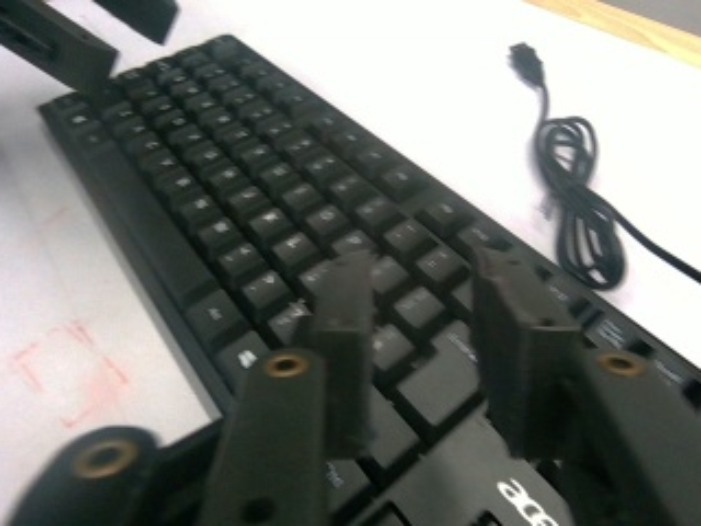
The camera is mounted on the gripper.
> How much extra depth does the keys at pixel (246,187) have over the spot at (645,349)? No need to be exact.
3 inches
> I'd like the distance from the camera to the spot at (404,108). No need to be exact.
11 inches
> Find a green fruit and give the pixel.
No green fruit in view, so I can't say.
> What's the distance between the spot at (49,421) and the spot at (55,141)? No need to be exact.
6 inches
